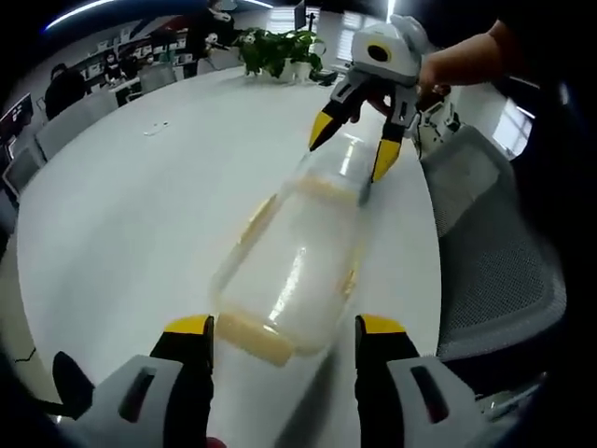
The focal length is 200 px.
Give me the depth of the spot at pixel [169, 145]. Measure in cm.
Roughly 29.3cm

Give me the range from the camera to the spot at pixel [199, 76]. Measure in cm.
Roughly 84.9cm

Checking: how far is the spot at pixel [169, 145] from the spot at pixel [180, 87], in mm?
Roughly 690mm

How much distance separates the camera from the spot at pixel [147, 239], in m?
Roughly 0.173m

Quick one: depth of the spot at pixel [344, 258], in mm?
Roughly 191mm

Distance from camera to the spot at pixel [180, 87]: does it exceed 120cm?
Nope

